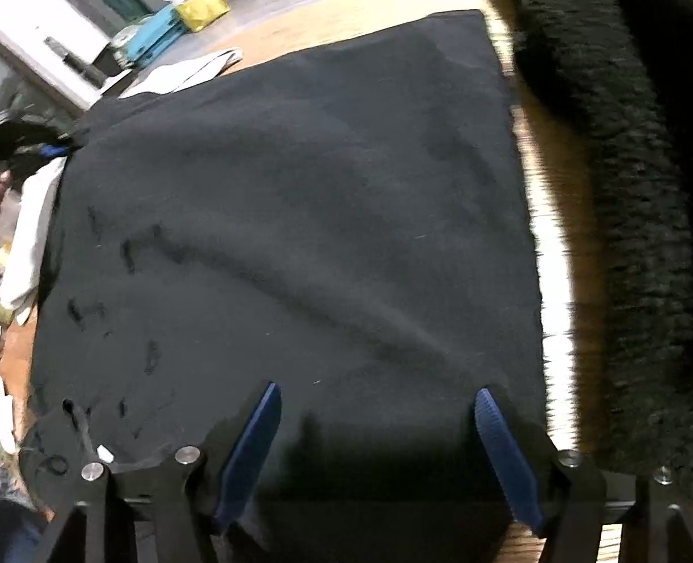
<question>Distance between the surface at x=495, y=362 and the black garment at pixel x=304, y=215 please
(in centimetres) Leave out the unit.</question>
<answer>11.8</answer>
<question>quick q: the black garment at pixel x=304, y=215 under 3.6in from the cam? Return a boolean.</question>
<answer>false</answer>
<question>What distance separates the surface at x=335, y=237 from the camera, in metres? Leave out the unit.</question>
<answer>0.171</answer>
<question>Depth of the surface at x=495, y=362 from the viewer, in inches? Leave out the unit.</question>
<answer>5.2</answer>
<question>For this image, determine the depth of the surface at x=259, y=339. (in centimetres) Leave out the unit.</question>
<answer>16.9</answer>
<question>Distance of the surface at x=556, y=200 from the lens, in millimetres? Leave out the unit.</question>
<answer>148</answer>
